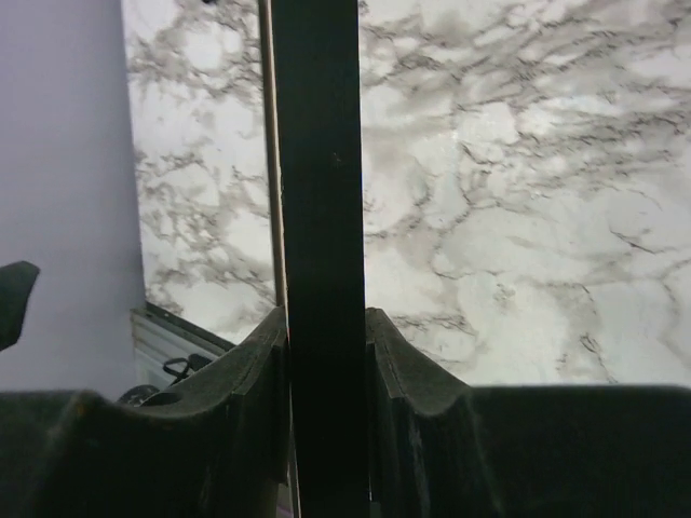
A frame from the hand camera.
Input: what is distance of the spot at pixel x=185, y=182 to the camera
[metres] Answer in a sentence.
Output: I'd estimate 0.549 m.
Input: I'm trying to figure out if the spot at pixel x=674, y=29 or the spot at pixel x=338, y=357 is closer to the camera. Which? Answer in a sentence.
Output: Pretty sure it's the spot at pixel x=338, y=357.
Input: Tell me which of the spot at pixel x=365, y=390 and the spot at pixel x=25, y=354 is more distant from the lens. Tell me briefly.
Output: Farther: the spot at pixel x=25, y=354
